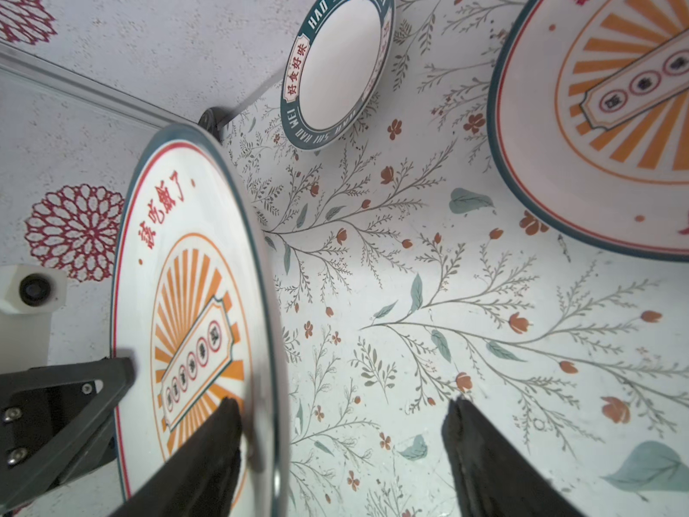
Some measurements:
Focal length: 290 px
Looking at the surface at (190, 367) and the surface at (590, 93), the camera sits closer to the surface at (190, 367).
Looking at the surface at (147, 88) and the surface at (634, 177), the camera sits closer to the surface at (634, 177).
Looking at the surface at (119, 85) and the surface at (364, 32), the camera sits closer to the surface at (364, 32).
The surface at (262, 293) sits 3.0 in from the camera.
